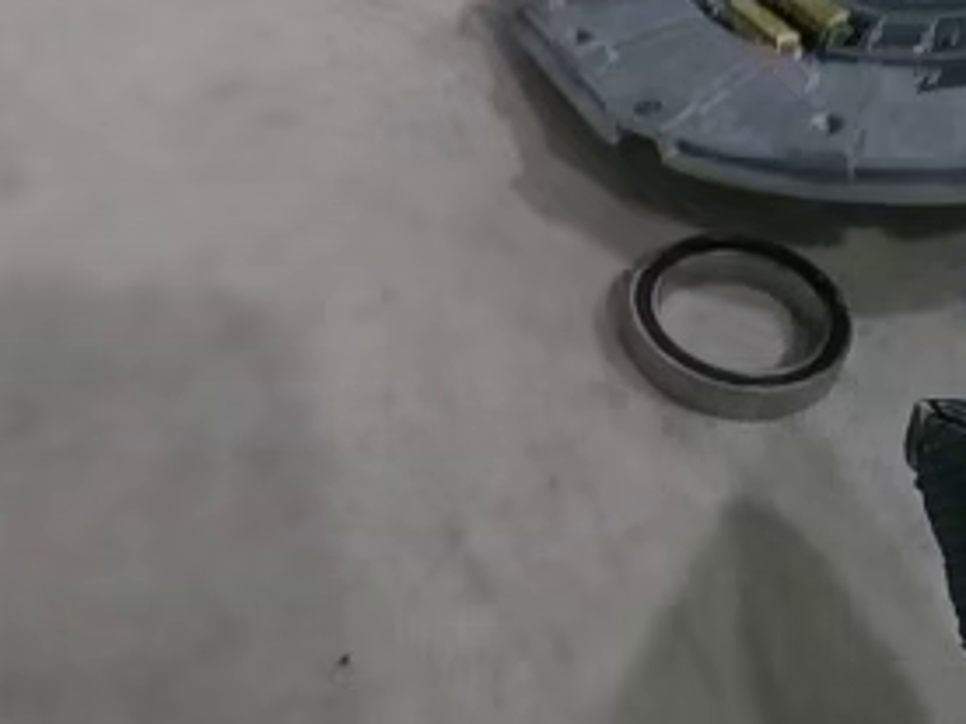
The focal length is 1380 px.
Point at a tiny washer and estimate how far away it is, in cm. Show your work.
Position in the image: (701, 386)
Opposite edges: (621, 327), (852, 327)
Size in the image = 852 - 621 = 231 px
Physical size ≈ 2.1 cm
Distance from the camera = focal length × physical size / size in the image = 1380 × 2.1 / 231 = 12.5 cm
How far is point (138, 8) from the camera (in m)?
0.170
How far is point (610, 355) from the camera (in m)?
0.130
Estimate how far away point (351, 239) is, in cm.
14.1
